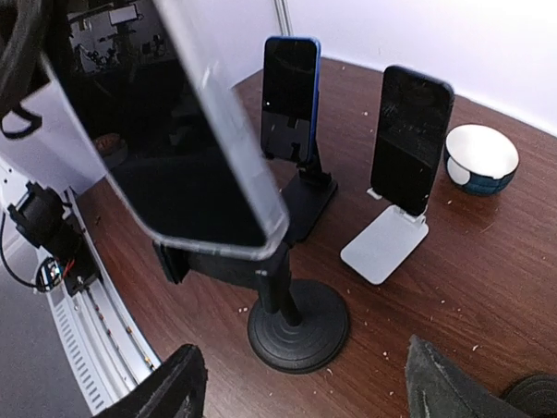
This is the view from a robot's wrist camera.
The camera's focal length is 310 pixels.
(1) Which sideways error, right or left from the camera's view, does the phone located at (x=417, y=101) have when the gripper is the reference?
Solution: Right.
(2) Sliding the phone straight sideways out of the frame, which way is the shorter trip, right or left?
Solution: Right.
